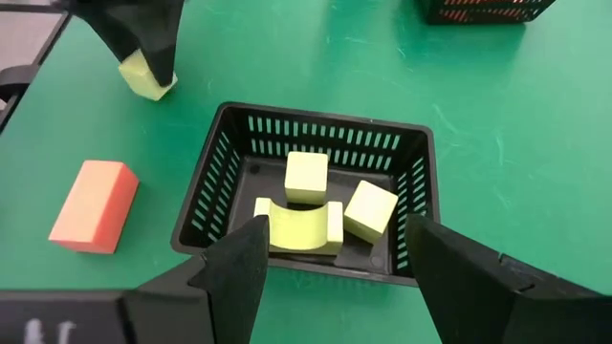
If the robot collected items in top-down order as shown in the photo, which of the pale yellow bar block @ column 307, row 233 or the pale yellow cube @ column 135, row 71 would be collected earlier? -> The pale yellow cube
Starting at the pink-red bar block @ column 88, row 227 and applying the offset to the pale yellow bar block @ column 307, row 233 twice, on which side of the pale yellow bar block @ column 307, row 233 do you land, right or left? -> Right
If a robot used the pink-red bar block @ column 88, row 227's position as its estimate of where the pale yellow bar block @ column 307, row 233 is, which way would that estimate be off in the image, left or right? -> Left
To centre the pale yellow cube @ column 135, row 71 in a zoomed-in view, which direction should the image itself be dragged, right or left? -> Right
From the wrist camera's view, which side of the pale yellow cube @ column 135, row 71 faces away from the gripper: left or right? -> Left
